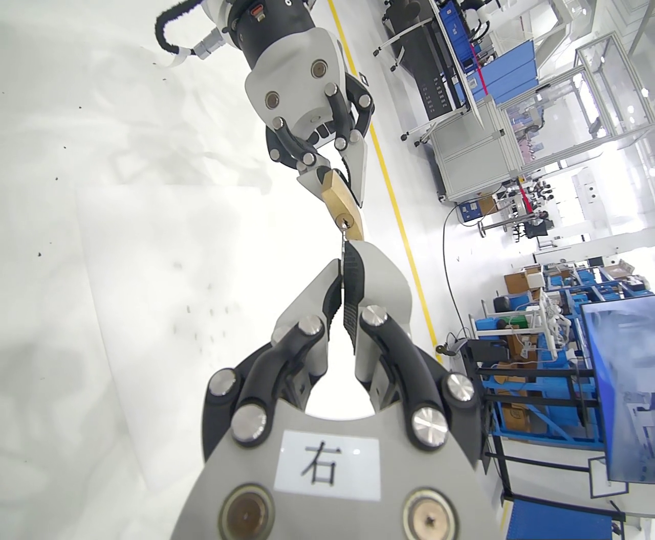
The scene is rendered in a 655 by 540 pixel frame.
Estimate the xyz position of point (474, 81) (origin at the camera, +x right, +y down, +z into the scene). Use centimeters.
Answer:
(151.2, -183.1, 241.8)

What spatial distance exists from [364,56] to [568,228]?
6.105m

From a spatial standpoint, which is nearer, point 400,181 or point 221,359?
point 221,359

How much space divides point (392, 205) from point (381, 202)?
171mm

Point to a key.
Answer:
(344, 230)

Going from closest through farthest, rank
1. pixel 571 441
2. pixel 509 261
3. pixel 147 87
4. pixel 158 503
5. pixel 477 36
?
1. pixel 158 503
2. pixel 147 87
3. pixel 571 441
4. pixel 477 36
5. pixel 509 261

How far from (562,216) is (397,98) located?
5361mm

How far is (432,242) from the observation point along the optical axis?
8.327ft

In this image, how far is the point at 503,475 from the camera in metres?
2.370

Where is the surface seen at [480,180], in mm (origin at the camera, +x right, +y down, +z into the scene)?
(1691, -849, 2665)

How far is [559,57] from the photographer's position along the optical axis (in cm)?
509.7

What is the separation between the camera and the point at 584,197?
16.370 feet

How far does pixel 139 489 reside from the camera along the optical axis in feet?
0.644

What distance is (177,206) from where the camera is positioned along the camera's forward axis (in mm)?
276

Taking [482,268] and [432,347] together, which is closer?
[432,347]

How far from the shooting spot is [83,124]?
227 millimetres

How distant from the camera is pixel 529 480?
7.375 ft

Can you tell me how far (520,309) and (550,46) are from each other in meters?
6.558

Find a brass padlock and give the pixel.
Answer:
[342, 203]
